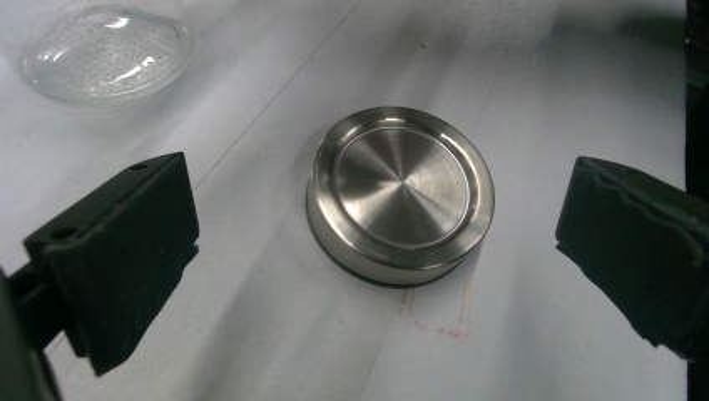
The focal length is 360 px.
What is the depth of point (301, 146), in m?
0.162
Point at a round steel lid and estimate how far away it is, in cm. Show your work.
Pixel: (402, 196)
Edge pixels: (308, 196), (492, 196)
Size in the image = 492 - 308 = 184 px
Real size: about 7.1 cm
Depth = focal length * real size / size in the image = 360 * 7.1 / 184 = 13.9 cm
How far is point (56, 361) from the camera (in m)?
0.104
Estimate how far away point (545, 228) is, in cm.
16.0
